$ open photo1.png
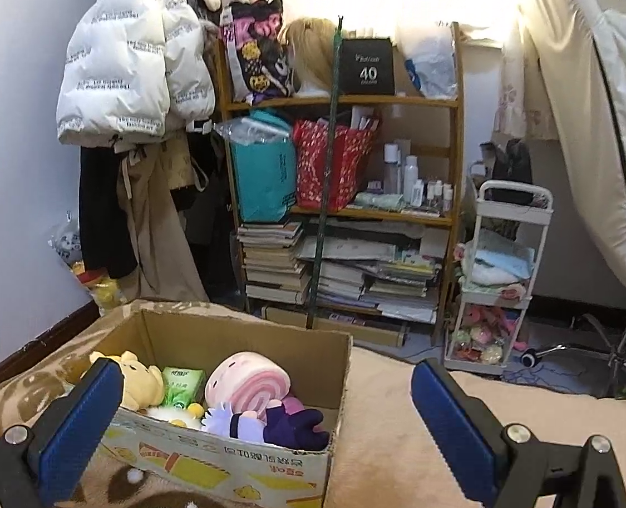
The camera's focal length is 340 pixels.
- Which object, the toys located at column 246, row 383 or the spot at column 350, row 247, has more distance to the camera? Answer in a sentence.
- That would be the spot at column 350, row 247.
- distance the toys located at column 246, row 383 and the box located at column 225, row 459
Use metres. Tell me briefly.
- Roughly 0.081 m in a straight line.
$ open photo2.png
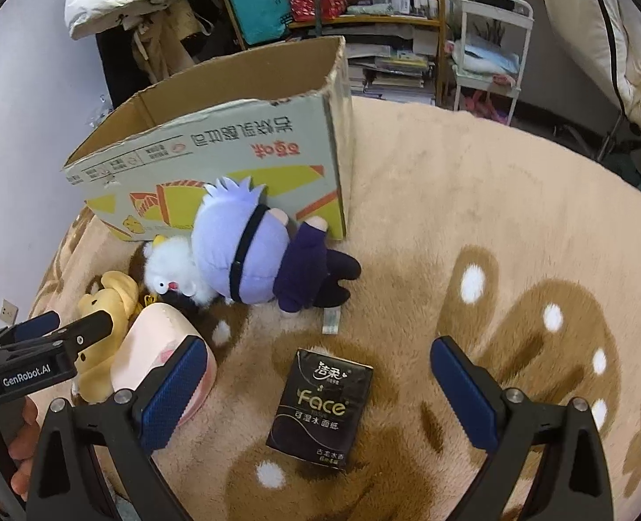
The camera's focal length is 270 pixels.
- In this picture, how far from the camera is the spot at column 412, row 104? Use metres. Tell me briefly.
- Roughly 0.286 m.
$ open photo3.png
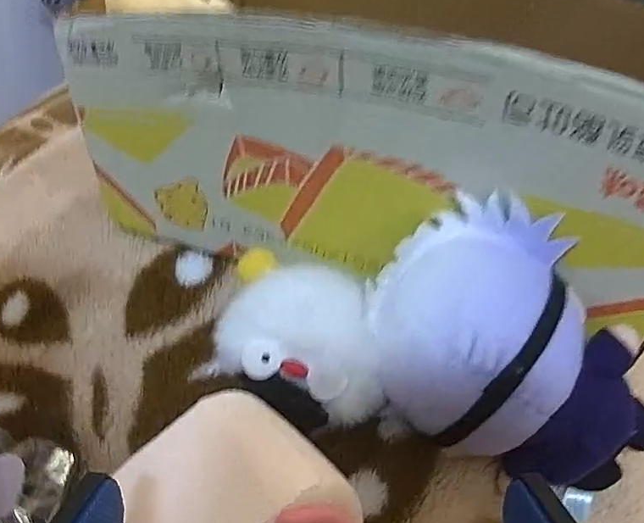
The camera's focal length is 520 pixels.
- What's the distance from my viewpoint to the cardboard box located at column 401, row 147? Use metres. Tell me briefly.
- 0.155 m.
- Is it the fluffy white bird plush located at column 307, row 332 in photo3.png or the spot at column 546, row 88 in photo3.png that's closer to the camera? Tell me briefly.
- Should be the spot at column 546, row 88 in photo3.png.
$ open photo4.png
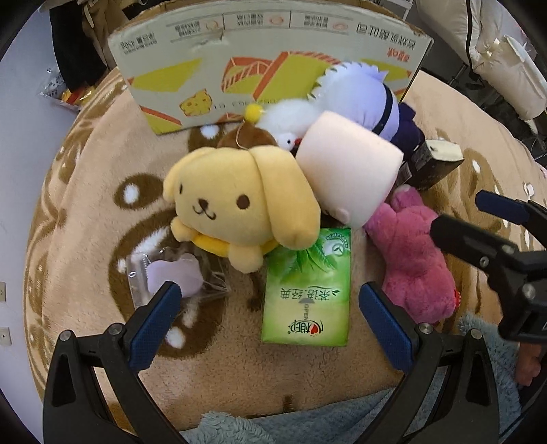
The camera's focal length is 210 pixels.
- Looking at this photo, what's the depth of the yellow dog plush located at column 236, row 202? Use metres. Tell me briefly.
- About 0.099 m.
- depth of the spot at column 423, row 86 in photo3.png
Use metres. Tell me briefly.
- Close to 0.138 m.
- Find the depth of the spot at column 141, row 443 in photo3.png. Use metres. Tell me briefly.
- About 0.178 m from the camera.
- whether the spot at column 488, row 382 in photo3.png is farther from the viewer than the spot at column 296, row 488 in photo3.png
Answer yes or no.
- Yes.
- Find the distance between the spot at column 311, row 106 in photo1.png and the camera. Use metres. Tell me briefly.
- Looks like 0.927 m.
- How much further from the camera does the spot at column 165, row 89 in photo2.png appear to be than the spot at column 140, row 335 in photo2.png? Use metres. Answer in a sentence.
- The spot at column 165, row 89 in photo2.png is 0.079 m farther back.
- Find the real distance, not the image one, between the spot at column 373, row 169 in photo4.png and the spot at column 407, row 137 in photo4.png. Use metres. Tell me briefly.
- Around 0.094 m, point to point.
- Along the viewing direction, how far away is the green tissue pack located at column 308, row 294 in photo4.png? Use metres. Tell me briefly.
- Roughly 0.116 m.
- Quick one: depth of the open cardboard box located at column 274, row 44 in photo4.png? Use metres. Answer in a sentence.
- The camera is 0.106 m from the open cardboard box located at column 274, row 44 in photo4.png.
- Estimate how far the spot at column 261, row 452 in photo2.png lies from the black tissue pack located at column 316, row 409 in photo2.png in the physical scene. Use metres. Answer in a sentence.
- It comes to 0.058 m.
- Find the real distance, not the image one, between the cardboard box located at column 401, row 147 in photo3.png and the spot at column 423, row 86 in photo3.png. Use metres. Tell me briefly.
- Close to 0.022 m.
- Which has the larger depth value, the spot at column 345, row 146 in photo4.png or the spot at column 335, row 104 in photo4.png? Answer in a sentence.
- I'd go with the spot at column 335, row 104 in photo4.png.
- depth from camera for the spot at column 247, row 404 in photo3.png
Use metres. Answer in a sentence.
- I'd say 0.143 m.
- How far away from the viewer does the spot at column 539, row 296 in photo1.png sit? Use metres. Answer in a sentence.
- It's about 1.139 m away.
